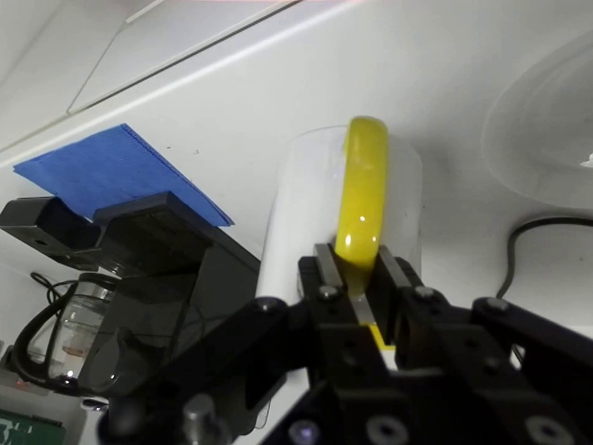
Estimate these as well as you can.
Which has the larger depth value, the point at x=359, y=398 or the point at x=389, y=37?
the point at x=389, y=37
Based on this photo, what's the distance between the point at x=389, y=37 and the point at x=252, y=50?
approx. 10.0 centimetres
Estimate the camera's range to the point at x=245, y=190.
approx. 48.9 centimetres
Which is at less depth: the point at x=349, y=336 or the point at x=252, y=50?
the point at x=349, y=336
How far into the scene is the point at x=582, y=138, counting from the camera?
approx. 33.1 centimetres
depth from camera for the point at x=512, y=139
approx. 33.5 centimetres
